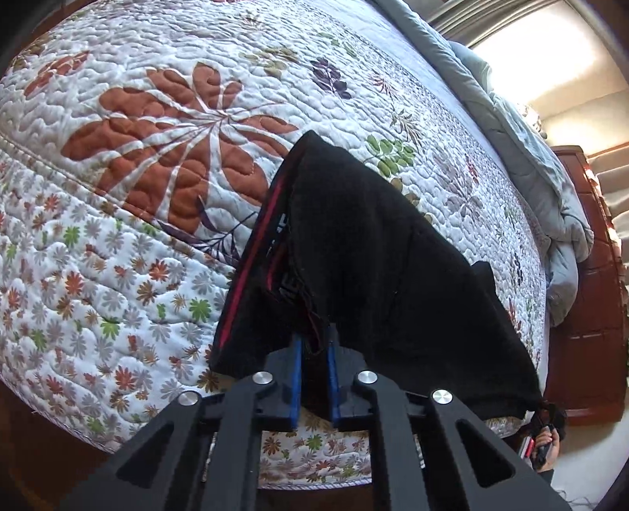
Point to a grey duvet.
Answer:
(525, 128)

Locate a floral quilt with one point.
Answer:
(155, 157)

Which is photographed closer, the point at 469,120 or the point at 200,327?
the point at 200,327

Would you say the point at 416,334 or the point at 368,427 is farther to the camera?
the point at 416,334

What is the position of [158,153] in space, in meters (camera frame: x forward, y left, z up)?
(0.130, 0.105, 0.071)

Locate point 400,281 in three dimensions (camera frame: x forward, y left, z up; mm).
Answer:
(170, -63, -19)

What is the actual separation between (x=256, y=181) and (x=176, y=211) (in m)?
0.06

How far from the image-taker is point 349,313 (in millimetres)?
150

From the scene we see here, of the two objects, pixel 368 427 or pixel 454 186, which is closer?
pixel 368 427

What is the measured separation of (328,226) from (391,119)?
0.842ft

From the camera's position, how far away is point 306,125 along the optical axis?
0.659 feet

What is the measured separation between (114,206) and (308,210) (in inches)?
4.89

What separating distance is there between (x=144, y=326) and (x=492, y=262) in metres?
0.49

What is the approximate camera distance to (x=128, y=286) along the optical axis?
110 mm

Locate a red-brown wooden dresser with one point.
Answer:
[587, 295]

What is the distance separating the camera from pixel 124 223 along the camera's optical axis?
0.379 feet

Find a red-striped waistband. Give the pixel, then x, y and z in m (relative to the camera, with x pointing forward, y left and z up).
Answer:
(255, 251), at (0.143, 0.035, 0.002)

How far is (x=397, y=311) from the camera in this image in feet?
0.56

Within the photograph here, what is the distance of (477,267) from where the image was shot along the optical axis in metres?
0.29

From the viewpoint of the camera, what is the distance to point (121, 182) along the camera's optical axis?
0.12 metres

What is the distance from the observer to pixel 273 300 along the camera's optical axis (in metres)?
0.13
